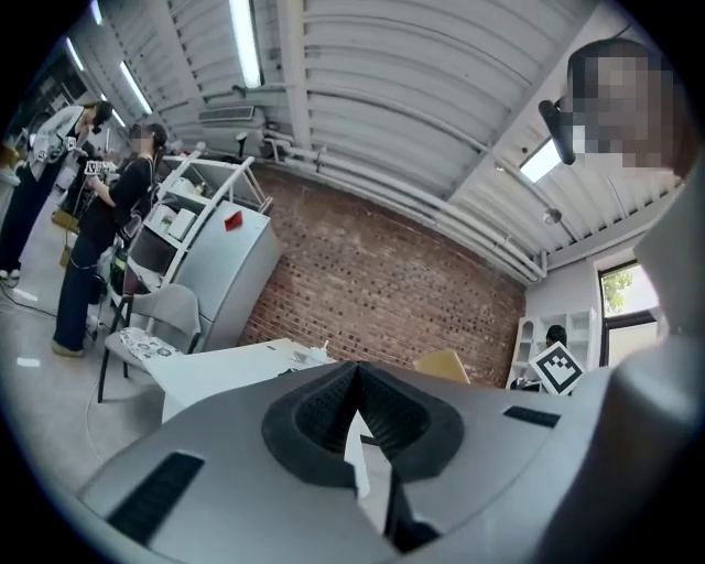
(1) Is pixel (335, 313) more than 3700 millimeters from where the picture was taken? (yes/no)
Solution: No.
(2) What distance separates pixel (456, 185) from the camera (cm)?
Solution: The camera is 156.6 centimeters from pixel (456, 185).
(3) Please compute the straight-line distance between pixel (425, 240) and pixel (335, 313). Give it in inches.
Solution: They're about 55.2 inches apart.
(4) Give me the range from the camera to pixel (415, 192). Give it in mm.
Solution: I'd say 1574 millimeters.
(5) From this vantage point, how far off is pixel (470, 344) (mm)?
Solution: Somewhere near 1721 millimeters.
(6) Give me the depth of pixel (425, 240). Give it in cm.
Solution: Depth: 196.9 centimeters.
